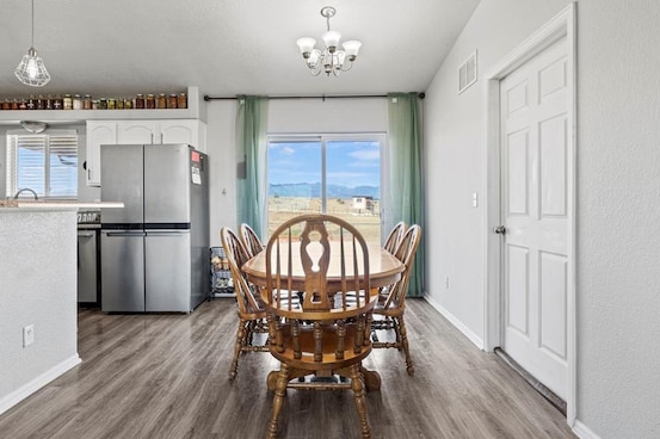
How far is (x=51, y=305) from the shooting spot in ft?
7.31

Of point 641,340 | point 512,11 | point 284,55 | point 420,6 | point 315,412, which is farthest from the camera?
point 284,55

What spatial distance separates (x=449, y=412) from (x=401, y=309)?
1.92ft

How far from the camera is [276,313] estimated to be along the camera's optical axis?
65.0 inches

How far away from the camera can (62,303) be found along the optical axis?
2.32 meters

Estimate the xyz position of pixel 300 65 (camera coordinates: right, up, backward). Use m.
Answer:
(-0.32, 1.61, -3.76)

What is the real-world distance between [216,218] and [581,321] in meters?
3.81

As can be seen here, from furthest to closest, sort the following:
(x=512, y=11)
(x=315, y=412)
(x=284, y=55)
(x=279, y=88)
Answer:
(x=279, y=88)
(x=284, y=55)
(x=512, y=11)
(x=315, y=412)

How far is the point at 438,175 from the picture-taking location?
3968 millimetres

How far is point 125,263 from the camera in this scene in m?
3.75

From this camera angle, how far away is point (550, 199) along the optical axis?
215cm

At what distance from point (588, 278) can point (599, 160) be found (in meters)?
0.53

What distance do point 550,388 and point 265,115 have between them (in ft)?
12.5

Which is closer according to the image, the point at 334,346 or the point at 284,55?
the point at 334,346

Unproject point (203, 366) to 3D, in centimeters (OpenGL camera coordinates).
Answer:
(-85, -99, -243)

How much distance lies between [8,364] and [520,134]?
334cm

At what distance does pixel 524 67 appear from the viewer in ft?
7.82

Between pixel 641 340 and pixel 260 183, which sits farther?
pixel 260 183

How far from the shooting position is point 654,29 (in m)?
1.35

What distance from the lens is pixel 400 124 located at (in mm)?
4435

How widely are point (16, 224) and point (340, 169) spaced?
131 inches

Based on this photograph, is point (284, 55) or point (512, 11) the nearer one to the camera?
point (512, 11)

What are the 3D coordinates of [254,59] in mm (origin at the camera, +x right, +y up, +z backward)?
(-767, 1630, -3634)
